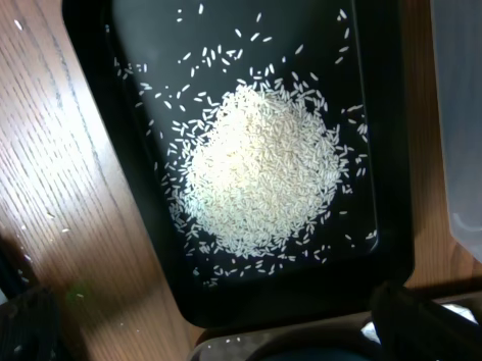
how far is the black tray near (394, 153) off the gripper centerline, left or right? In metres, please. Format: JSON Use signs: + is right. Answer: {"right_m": 0.13}
